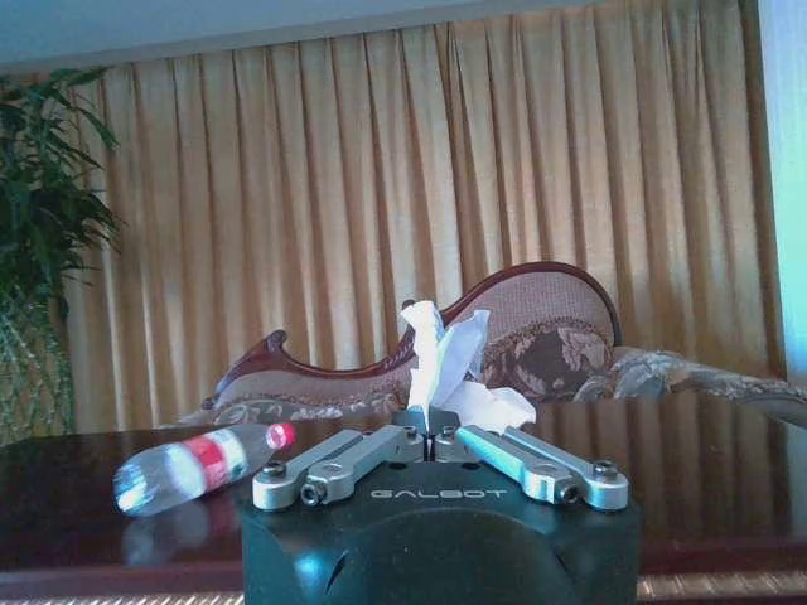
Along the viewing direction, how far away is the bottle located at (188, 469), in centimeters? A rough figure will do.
51
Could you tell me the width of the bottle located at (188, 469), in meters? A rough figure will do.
0.06
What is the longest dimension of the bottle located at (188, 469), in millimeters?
222
